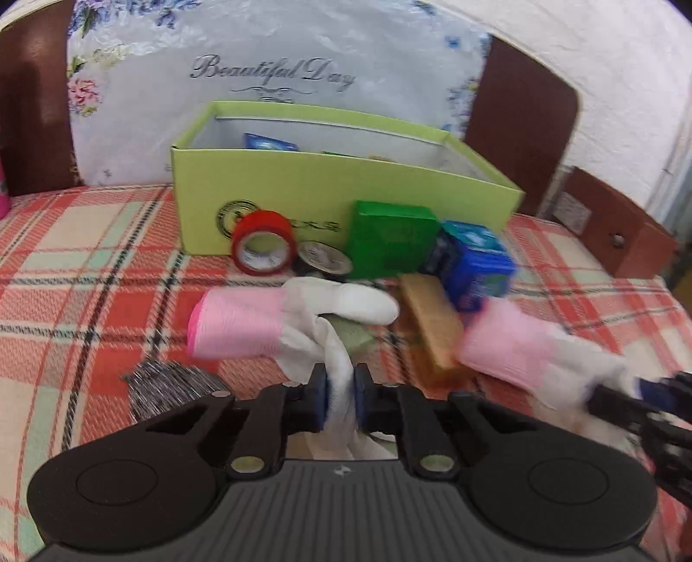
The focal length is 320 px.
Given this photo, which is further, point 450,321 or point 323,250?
point 323,250

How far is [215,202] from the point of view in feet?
0.651

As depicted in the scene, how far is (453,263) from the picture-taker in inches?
8.81

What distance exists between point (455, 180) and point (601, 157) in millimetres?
497

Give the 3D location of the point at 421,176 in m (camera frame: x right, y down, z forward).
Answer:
(0.057, -0.082, 0.212)

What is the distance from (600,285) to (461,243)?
1.003 feet

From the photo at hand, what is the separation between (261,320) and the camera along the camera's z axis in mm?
158

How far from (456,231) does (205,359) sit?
7.67 inches

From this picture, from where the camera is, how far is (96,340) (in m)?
0.156

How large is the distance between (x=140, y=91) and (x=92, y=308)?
0.234 m

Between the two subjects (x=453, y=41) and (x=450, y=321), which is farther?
(x=453, y=41)

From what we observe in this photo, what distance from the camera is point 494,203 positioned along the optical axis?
0.240 m

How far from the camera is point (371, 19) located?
0.239m

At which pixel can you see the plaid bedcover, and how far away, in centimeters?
(87, 260), 19.8 centimeters

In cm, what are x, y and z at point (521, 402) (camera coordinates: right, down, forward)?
(12.5, 7.6, 18.9)

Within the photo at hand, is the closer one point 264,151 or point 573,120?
point 264,151

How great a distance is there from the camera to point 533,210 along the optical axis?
0.456m

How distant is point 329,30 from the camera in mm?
243
